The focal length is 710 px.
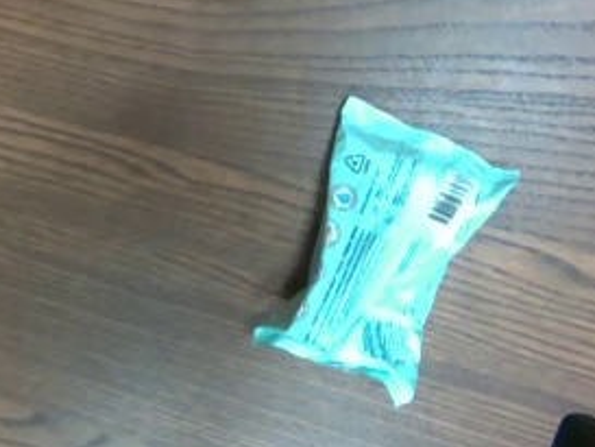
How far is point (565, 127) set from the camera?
0.362 meters

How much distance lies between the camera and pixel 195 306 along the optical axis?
375mm

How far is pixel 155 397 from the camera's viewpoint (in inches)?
15.05

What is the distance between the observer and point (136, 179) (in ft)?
1.198

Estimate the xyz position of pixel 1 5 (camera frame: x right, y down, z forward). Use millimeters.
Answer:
(-157, -116, 352)

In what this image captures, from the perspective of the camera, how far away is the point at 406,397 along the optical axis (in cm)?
35.1

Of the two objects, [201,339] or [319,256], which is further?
[201,339]

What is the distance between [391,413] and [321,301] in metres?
0.082

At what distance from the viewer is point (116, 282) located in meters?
0.373

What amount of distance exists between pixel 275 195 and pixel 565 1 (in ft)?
0.530

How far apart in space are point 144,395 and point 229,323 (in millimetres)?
63

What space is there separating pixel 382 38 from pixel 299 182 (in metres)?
0.080

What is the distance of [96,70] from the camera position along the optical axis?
0.357 metres

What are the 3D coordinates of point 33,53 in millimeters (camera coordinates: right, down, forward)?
(-139, -90, 356)

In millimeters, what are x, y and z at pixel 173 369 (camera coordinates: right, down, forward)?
(-68, 79, 380)

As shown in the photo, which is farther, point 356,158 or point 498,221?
point 498,221

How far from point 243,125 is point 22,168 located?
122mm

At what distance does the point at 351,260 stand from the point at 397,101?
3.24 inches

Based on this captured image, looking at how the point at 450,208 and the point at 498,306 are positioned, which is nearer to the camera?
the point at 450,208

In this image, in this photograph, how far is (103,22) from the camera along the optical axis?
1.160 feet

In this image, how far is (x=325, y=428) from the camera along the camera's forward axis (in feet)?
1.261
